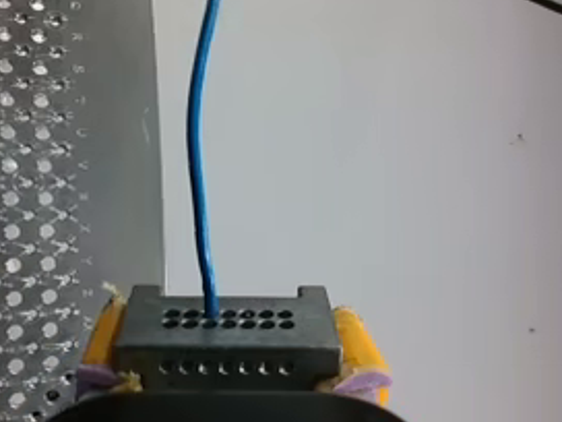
How far is the surface at (313, 207) from me, looking through this camera?
[A] 10.8 feet
[B] 18.2 feet
[C] 6.4 feet
[D] 3.8 feet
D
How far is the surface at (439, 342) from me, looking through this camera?
[A] 4.0 feet
[B] 1.9 feet
[C] 8.8 feet
[D] 19.1 feet
A
How far is the surface at (486, 410) from me, looking through this camera?
[A] 4.1 feet
[B] 2.8 feet
A
How far is the surface at (106, 207) from me, looking through this camera?
[A] 1.8 feet
[B] 0.9 feet
[C] 1.3 feet
C
How far is the surface at (120, 170) from me, looking through this camera?
[A] 2.5 feet
[B] 1.3 feet
B
How far is the surface at (534, 191) from me, looking through this camera?
[A] 4.4 feet
[B] 6.5 feet
A
Distance of the surface at (399, 65) from the lens?
[A] 8.3 feet
[B] 4.1 feet
B
